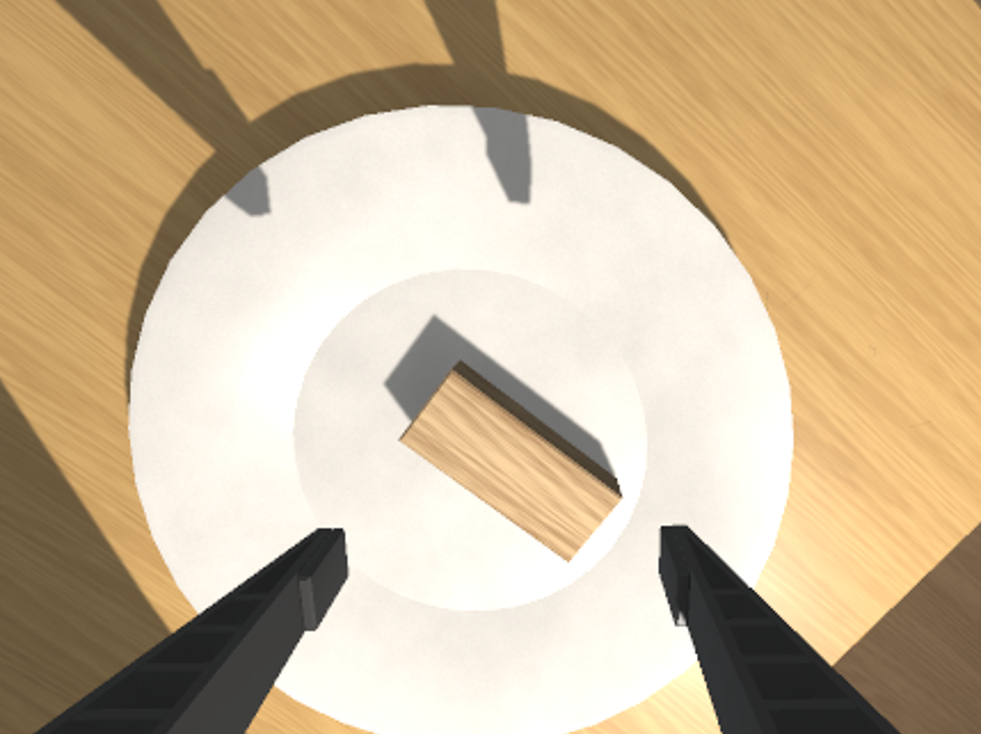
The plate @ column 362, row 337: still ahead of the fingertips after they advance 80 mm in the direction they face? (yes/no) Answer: yes
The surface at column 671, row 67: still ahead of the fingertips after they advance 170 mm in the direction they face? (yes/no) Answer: no
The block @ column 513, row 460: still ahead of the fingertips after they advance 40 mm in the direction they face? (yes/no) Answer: yes
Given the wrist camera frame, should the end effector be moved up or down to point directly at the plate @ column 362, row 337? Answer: up
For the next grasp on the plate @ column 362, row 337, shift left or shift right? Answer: left
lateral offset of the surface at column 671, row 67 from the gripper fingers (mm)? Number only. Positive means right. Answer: 48
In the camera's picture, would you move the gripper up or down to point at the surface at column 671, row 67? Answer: up
